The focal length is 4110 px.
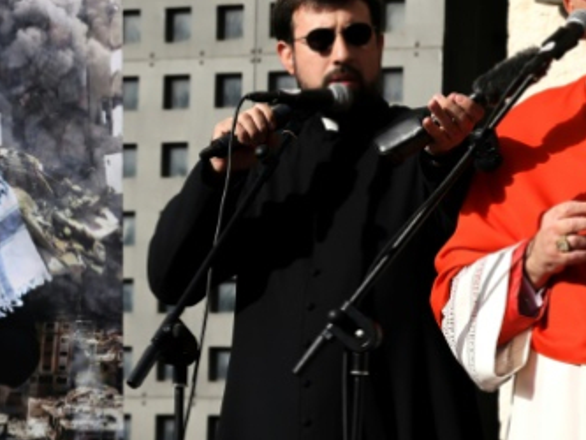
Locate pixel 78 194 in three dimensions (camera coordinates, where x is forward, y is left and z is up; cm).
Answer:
(1210, 63, 8)

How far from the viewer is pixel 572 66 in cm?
1219

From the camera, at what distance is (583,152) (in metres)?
8.97

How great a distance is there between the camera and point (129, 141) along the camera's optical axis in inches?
592

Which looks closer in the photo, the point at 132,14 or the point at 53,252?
the point at 53,252

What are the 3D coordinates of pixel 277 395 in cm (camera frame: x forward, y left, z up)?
(980, 4, -42)

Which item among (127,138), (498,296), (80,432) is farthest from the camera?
(127,138)

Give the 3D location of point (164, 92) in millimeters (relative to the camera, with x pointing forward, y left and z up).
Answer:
(14988, 468, 465)

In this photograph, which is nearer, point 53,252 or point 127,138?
point 53,252

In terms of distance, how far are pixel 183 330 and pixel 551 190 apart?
989 millimetres

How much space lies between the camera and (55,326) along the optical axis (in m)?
12.0

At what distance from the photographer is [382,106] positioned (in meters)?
9.92

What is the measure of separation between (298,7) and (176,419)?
3.52ft

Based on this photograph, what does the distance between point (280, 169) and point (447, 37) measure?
4603mm

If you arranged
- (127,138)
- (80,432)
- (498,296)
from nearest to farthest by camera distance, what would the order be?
(498,296) < (80,432) < (127,138)

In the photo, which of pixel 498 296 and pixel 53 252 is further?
pixel 53 252

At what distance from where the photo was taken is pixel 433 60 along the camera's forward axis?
1435 centimetres

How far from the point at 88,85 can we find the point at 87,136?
151mm

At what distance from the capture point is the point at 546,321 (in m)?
8.71

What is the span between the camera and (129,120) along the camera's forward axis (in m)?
15.1

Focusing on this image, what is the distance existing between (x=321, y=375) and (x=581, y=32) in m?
1.53

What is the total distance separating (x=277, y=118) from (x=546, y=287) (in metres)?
0.92

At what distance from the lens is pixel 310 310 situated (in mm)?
9722
